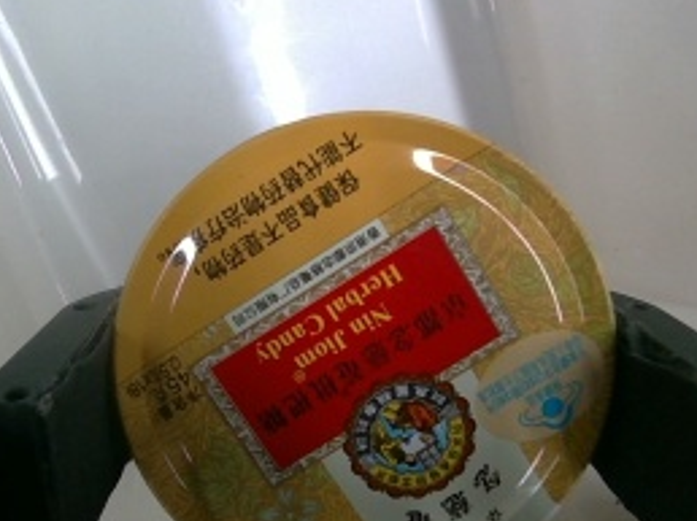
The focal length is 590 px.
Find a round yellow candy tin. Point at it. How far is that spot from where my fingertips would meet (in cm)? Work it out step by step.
Where the fingertips would meet: pixel (350, 325), depth ~ 11.2 cm
Round yellow candy tin: pixel (366, 327), depth ~ 8.0 cm
Ahead = object depth - fingertip depth = 8.0 - 11.2 = -3.2 cm
Right of the fingertips ~ 0.0 cm
Down from the fingertips ~ -0.1 cm
Straight-line distance = sqrt(ahead**2 + right**2 + down**2) = sqrt((-3.2)**2 + 0.0**2 + (-0.1)**2) = 3.2 cm
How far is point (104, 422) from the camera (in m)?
0.080
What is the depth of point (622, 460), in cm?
8.4
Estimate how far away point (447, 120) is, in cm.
18.6
